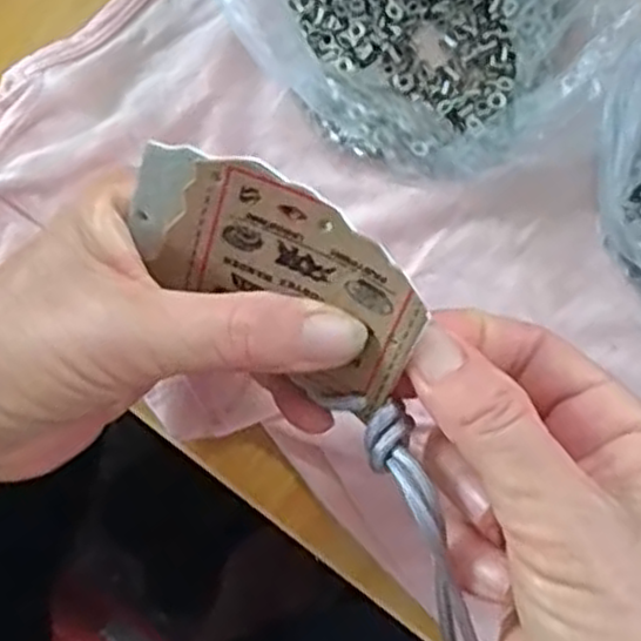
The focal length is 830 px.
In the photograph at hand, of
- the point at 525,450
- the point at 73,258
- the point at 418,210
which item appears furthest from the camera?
the point at 418,210

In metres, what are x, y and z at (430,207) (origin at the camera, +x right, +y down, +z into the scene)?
(0.039, -0.040, 0.291)

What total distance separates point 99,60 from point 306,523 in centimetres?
18.0

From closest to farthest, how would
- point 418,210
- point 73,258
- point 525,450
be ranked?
point 525,450 < point 73,258 < point 418,210

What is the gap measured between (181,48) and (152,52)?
0.011m

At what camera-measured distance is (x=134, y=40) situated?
0.980 feet

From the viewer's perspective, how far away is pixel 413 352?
215 mm

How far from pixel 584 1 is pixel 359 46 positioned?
78 mm

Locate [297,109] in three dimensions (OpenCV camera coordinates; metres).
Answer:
(-0.008, -0.077, 0.297)

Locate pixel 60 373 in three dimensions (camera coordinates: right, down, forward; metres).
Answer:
(-0.065, 0.013, 0.209)

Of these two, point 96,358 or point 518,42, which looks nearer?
point 96,358

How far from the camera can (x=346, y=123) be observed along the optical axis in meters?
0.290

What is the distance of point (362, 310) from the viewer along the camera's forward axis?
21.7 cm

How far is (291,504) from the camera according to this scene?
286 millimetres

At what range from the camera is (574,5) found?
0.902 feet

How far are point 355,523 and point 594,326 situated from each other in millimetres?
106

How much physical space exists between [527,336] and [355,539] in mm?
98

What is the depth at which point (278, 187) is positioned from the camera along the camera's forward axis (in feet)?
0.685

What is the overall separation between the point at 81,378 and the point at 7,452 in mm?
38

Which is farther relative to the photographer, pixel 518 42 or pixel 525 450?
pixel 518 42

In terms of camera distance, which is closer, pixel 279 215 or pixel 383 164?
pixel 279 215

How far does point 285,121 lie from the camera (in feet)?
0.973

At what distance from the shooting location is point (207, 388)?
0.279m
